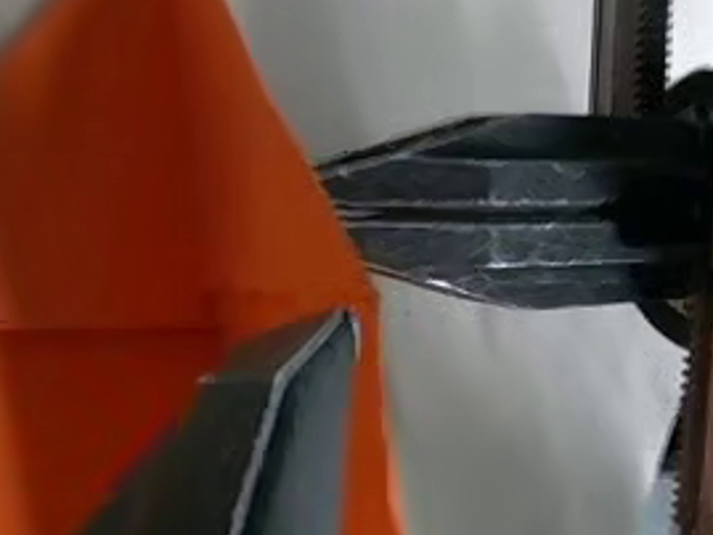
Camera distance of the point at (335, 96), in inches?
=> Maybe 7.2 in.
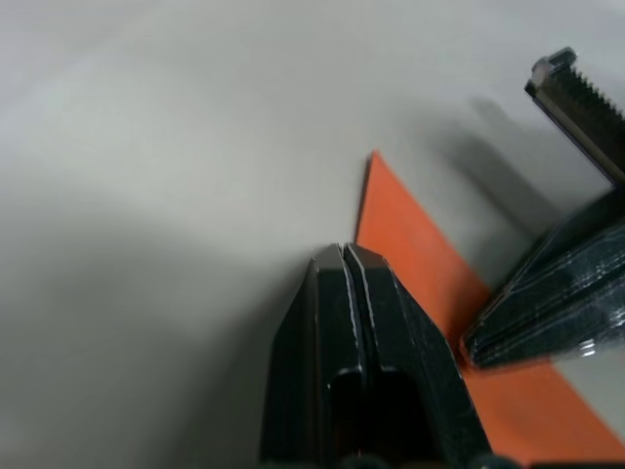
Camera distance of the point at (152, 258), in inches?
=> Maybe 3.6 in.
